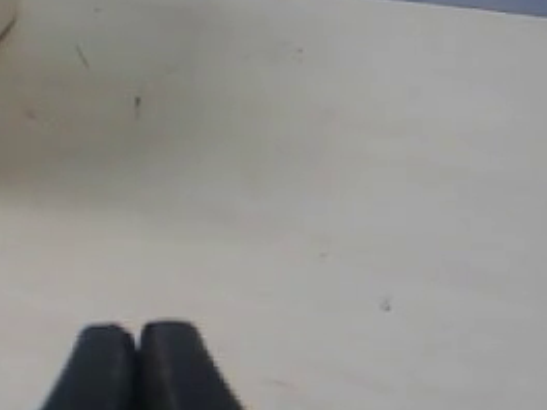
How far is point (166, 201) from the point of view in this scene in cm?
46.7

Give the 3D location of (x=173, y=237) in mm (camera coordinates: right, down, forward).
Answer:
(-44, 14, 447)

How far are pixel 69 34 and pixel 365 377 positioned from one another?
0.30m

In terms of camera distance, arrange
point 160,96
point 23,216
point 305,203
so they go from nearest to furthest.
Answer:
1. point 23,216
2. point 305,203
3. point 160,96

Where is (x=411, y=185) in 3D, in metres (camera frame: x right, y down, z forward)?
(0.066, -0.010, 0.506)

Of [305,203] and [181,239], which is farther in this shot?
[305,203]

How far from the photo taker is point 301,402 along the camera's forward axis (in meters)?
0.38

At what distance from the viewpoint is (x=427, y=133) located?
1.799 ft

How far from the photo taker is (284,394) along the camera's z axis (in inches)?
15.08

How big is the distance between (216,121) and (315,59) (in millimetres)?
98

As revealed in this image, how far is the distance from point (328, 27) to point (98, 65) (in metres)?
0.16

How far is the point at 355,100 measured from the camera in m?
0.57

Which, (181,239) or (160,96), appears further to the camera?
(160,96)

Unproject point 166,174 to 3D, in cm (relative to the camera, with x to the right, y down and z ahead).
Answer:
(-5.1, -1.4, 48.5)

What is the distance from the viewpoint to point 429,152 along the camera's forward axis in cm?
53.3

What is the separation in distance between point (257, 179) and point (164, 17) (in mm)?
176

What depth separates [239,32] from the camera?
0.62 metres

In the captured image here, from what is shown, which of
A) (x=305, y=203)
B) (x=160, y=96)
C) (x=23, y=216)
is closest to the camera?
(x=23, y=216)

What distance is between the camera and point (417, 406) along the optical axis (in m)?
0.39

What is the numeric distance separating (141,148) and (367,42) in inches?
7.45

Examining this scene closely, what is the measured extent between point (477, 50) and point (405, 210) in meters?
0.19

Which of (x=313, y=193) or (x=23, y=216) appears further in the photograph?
(x=313, y=193)

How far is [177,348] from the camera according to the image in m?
0.11
